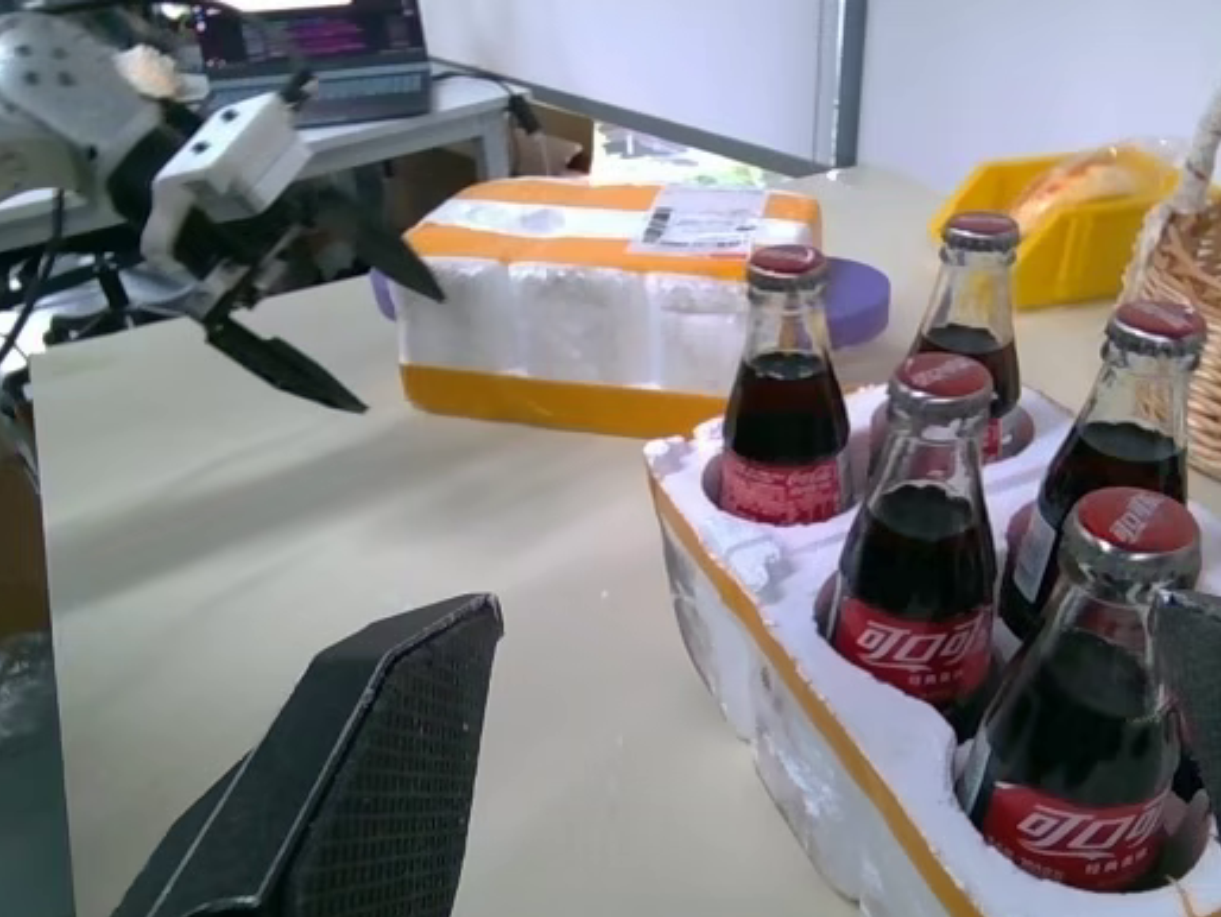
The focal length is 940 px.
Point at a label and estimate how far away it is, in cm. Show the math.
Position in the image: (1096, 849)
Endpoints: (984, 832), (1161, 842)
Apparent size = sqrt((1161 - 984)**2 + (842 - 832)**2) = 177 px
Physical size ~ 4.3 cm
Distance = focal length * physical size / apparent size = 940 * 4.3 / 177 = 22.8 cm
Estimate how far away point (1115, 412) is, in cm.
28.4
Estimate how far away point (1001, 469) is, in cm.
36.3
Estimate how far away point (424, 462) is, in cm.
56.7
